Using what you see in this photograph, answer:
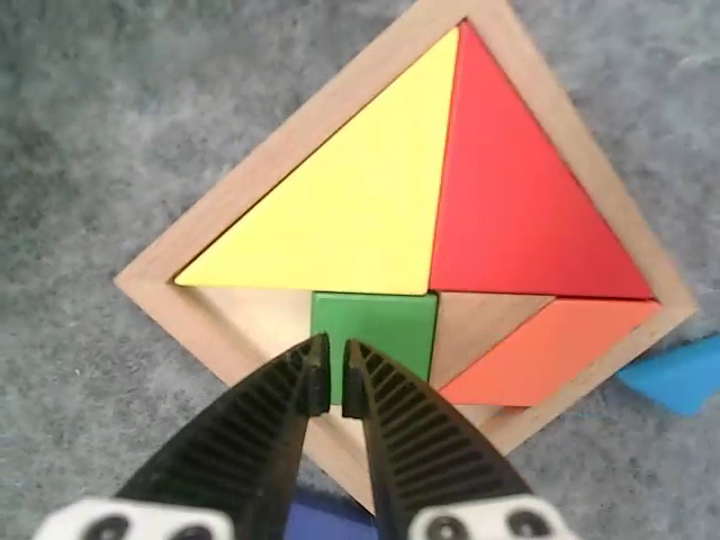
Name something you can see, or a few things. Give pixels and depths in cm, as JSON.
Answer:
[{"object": "green square", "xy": [377, 331], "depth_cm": 14.3}, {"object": "yellow triangle", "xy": [349, 215], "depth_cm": 13.4}, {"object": "square wooden tray", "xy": [288, 155], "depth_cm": 12.9}, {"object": "red triangle", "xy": [506, 204], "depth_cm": 13.6}]

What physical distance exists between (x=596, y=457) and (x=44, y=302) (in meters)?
0.183

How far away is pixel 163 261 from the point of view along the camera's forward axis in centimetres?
13.5

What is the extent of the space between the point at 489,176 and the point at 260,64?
6.6 cm

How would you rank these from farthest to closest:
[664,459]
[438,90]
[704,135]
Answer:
[664,459]
[704,135]
[438,90]

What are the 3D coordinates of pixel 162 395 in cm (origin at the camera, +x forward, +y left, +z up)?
(15.6, 5.8, -4.0)

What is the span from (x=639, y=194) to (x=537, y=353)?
2.21 inches

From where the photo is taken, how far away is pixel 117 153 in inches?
5.33

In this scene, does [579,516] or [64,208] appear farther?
[579,516]

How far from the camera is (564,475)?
178 mm

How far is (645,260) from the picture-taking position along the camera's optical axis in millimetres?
148

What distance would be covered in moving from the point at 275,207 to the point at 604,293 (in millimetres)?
96

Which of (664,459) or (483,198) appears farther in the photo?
(664,459)

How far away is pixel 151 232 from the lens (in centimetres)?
14.2

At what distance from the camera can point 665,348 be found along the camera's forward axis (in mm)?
167

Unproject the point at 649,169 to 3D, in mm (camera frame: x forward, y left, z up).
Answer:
(150, -86, 28)

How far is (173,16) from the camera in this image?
12.8 centimetres

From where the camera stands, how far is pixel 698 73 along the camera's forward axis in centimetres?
14.4
